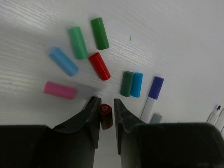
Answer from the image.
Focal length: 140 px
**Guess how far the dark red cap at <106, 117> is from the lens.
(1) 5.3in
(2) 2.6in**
1

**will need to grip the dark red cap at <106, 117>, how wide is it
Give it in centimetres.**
1.2cm.

